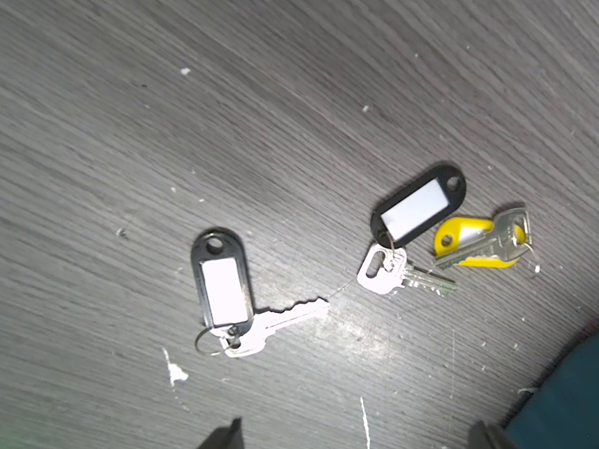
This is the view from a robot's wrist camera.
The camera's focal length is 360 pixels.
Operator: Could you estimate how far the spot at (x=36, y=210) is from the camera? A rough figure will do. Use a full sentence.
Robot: The spot at (x=36, y=210) lies at roughly 6 inches from the camera.
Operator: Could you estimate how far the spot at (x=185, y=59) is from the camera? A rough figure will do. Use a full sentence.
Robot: The spot at (x=185, y=59) lies at roughly 6 inches from the camera.
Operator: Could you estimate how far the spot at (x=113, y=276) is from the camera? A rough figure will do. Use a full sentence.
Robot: The spot at (x=113, y=276) lies at roughly 6 inches from the camera.
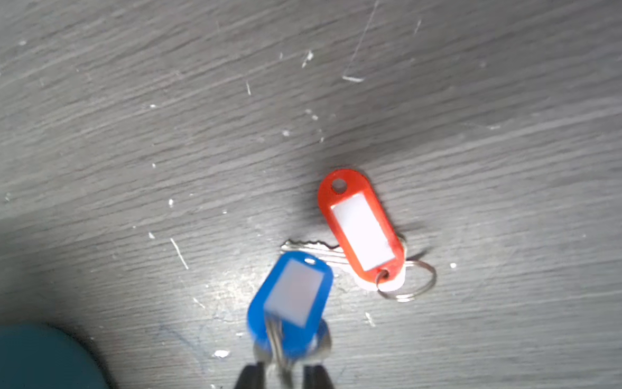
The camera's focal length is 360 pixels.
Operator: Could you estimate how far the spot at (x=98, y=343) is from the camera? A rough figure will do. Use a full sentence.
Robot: The spot at (x=98, y=343) lies at roughly 8 inches from the camera.
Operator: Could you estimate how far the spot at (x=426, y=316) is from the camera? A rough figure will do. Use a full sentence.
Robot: The spot at (x=426, y=316) lies at roughly 6 inches from the camera.
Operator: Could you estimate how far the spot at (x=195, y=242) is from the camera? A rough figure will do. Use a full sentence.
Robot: The spot at (x=195, y=242) lies at roughly 7 inches from the camera.
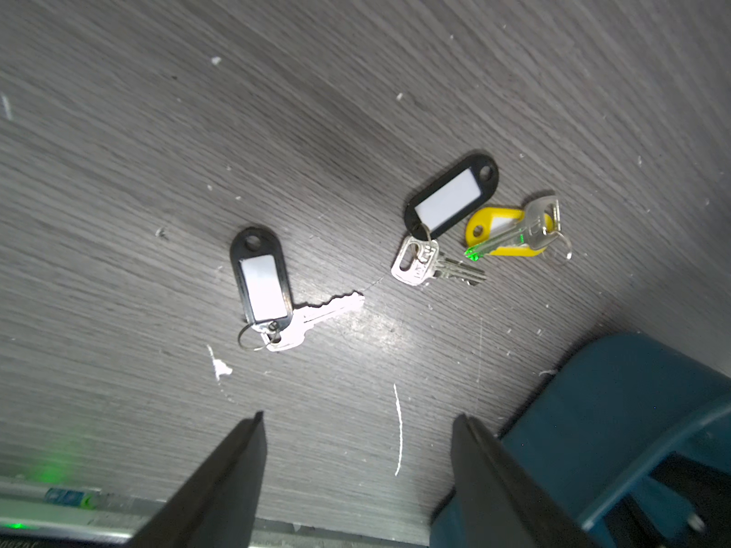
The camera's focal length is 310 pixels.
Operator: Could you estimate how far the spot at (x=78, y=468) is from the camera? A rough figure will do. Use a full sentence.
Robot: The spot at (x=78, y=468) lies at roughly 6 inches from the camera.
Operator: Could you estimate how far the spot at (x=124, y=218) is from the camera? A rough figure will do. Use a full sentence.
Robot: The spot at (x=124, y=218) lies at roughly 5 inches from the camera.
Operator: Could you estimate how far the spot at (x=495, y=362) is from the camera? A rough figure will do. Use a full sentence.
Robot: The spot at (x=495, y=362) lies at roughly 8 inches from the camera.
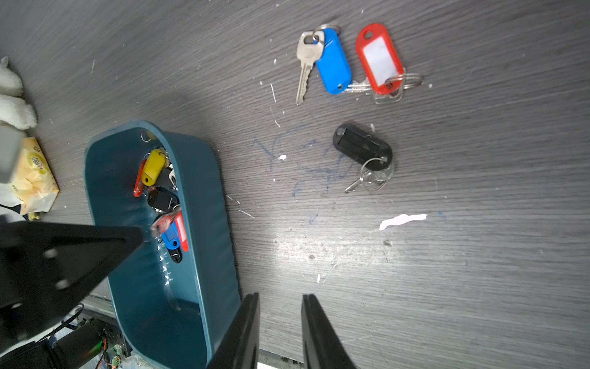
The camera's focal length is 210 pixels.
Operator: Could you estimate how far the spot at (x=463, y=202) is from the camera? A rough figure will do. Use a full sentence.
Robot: The spot at (x=463, y=202) lies at roughly 6 inches from the camera.
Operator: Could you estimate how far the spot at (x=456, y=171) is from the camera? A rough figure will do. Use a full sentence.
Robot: The spot at (x=456, y=171) lies at roughly 6 inches from the camera.
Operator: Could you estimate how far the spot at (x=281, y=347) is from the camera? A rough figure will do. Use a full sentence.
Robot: The spot at (x=281, y=347) lies at roughly 10 inches from the camera.
